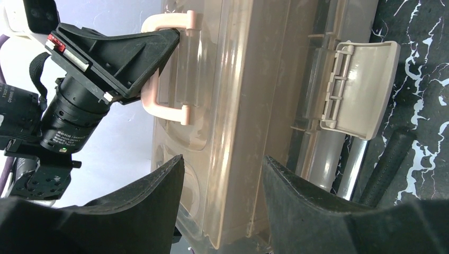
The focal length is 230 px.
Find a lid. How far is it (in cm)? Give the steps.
Location: (365, 62)
Edges: (348, 134), (370, 43)
Span in the image = √((370 − 348)² + (134 − 43)²) = 94 px
Physical span ≈ 8.6 cm
Depth = focal length × physical span ÷ span in the image = 230 × 8.6 ÷ 94 = 21.0 cm
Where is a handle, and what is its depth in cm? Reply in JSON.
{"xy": [403, 137], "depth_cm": 26.8}
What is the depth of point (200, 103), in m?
0.231
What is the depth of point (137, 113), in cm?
80.1
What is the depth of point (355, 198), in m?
0.317
